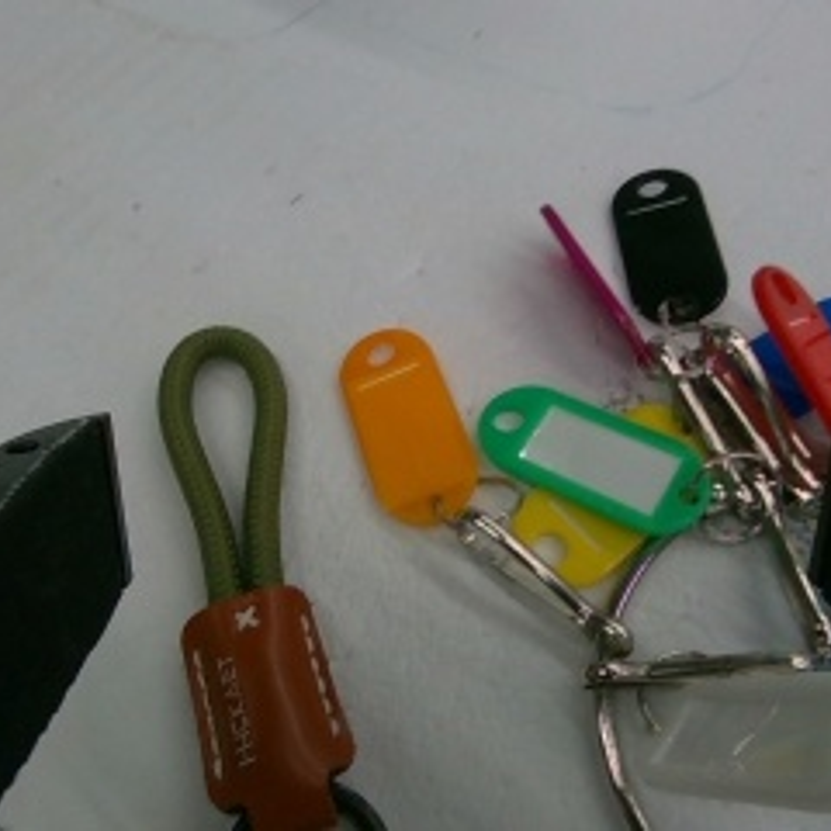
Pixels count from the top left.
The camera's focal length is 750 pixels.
Does the orange plastic key tag at (417, 441) measure under 0.04 meters across?
Yep

Imagine someone sliding the keychain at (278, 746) over to the black tag at (659, 216). Right or left, in the image?
Right

To head to the keychain, should the orange plastic key tag at (417, 441) move down or up in the image?
Down

